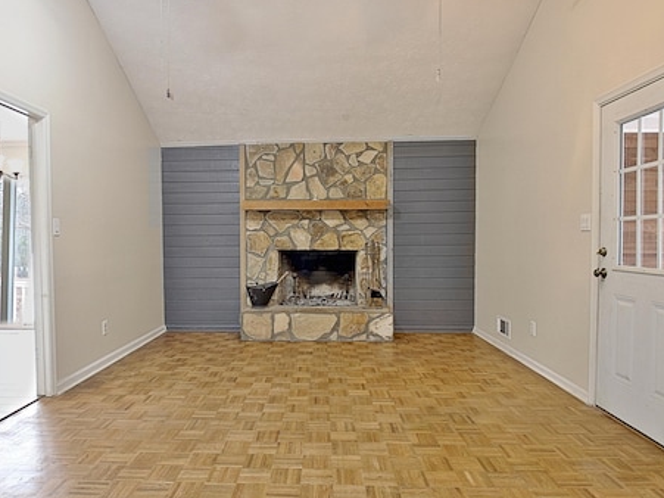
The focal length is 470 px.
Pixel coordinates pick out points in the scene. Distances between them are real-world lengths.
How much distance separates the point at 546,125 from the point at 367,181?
6.69 feet

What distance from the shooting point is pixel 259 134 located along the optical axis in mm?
5172

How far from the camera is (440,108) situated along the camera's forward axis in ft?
16.2

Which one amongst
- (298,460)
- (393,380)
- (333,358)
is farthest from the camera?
(333,358)

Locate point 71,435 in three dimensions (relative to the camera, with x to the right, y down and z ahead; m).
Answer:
(-1.45, 1.04, 2.52)

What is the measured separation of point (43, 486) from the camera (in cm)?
199

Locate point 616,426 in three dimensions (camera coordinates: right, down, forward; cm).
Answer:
(162, 102, 280)

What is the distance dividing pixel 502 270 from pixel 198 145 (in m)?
3.49

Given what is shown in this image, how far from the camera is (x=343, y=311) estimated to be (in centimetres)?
490

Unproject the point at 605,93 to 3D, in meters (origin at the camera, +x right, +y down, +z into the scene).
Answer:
(1.67, -0.95, 3.00)

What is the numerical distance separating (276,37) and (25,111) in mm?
2128

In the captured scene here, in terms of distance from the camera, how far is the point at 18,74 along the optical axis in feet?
9.20

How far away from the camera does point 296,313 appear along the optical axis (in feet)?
16.0

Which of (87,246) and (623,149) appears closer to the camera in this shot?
(623,149)

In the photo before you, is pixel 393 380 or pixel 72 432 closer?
pixel 72 432

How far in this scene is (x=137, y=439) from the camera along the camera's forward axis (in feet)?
8.14

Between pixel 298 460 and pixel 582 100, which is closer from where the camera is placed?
pixel 298 460

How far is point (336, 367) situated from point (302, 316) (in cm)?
104

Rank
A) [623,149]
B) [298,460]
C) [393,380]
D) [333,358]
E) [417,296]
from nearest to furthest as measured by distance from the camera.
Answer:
[298,460], [623,149], [393,380], [333,358], [417,296]

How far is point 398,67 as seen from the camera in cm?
443

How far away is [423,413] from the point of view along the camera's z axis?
2.94 metres

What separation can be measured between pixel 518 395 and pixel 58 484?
280cm

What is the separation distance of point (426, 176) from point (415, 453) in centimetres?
350
